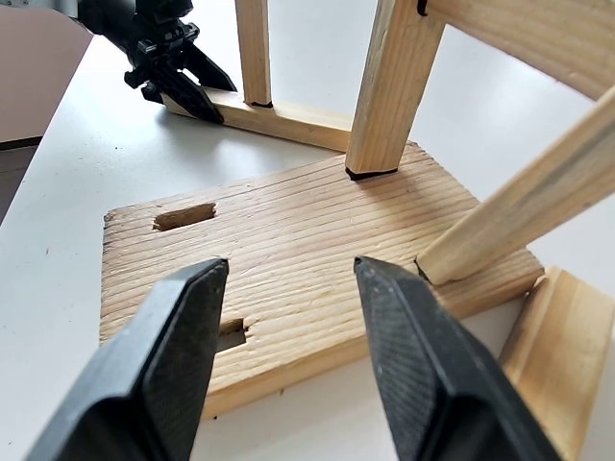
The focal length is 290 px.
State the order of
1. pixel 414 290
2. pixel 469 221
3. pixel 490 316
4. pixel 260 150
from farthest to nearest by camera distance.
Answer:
pixel 260 150 → pixel 490 316 → pixel 469 221 → pixel 414 290

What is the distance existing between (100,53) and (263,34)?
0.329 m

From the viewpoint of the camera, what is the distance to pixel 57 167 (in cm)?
26.4

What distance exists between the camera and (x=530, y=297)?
0.163 metres

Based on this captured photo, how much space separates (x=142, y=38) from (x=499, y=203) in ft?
1.043

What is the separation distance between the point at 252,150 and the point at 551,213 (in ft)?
0.753

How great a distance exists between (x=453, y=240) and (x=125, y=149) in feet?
0.952

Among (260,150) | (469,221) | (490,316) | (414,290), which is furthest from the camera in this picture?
(260,150)

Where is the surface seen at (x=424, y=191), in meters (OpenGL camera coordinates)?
(0.083, 0.038, -0.197)

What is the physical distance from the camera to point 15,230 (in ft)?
0.720

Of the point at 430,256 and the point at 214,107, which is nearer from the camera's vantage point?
the point at 430,256

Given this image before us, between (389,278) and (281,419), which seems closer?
(389,278)

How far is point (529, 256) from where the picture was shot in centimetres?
16.5

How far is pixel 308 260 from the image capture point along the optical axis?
164 mm

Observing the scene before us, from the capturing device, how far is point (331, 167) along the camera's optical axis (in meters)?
0.215

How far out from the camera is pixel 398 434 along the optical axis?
0.068 metres

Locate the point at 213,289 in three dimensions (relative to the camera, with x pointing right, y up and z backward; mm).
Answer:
(-26, -13, -88)

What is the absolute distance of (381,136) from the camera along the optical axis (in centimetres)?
19.1

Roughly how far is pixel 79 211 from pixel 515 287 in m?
0.303

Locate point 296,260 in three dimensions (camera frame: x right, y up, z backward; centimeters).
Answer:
(-0.3, -0.8, -16.4)

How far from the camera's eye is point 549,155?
9.1cm

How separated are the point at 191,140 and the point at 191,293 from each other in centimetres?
25.1

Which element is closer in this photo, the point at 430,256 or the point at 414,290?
the point at 414,290
